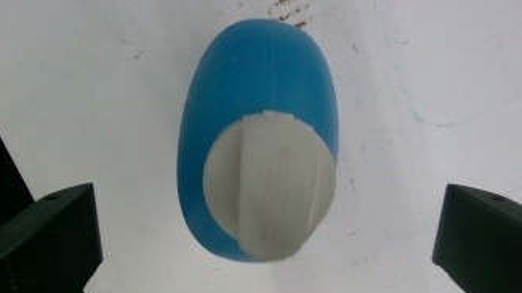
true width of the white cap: 31 millimeters
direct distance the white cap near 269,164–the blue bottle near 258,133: 8 millimeters
